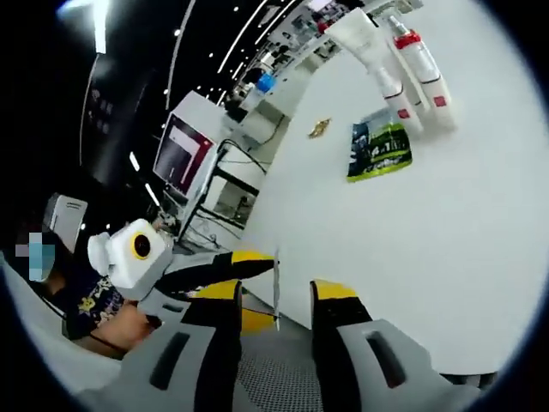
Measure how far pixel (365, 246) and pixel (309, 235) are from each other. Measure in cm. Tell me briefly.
Close to 11.3 centimeters.
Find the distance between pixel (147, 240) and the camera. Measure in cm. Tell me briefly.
Maybe 15.1 centimeters.
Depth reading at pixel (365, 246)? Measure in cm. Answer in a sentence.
It's about 19.9 centimeters away.
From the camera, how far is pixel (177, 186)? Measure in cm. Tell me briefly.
78.1 centimeters from the camera.
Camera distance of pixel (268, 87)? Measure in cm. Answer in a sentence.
Its depth is about 260.8 centimeters.
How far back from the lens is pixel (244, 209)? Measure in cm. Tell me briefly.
Maybe 247.5 centimeters.
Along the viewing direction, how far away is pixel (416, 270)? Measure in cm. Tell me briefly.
13.0 centimeters from the camera.
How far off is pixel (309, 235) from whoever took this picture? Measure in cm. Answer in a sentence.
I'd say 29.8 centimeters.
